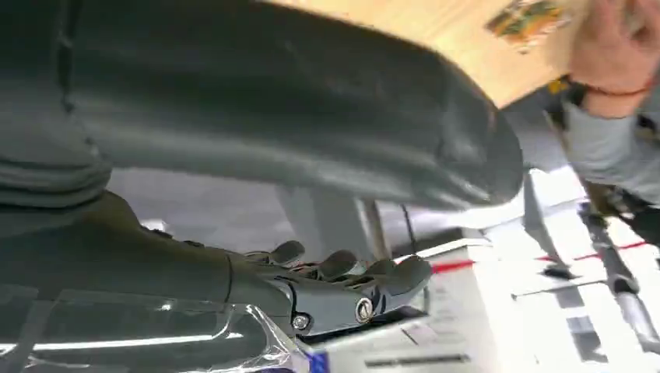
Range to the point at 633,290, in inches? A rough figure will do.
54 in.
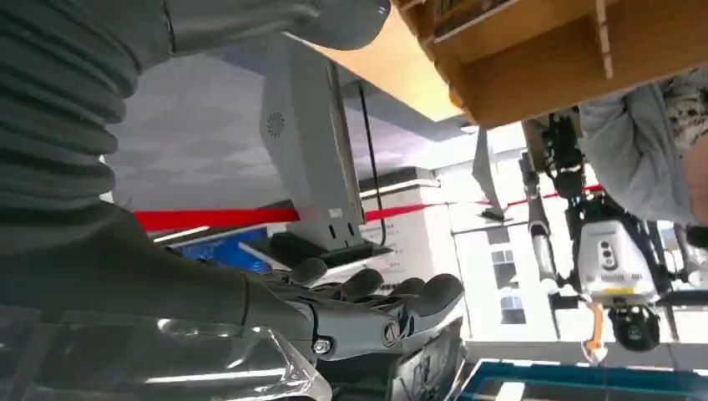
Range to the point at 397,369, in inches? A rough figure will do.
106 in.
